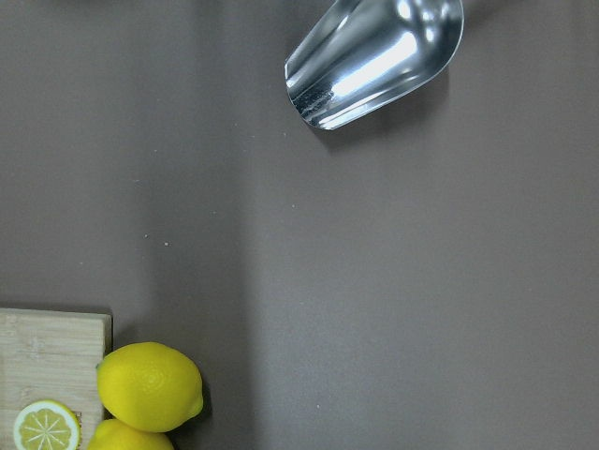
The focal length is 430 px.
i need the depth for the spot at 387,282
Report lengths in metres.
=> around 0.386 m
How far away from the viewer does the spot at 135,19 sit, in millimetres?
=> around 381 mm
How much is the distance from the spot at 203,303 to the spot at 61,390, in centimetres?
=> around 14.7 cm
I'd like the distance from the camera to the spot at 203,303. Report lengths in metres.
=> around 0.393 m
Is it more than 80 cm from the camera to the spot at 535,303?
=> no
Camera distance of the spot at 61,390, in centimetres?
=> around 38.4 cm
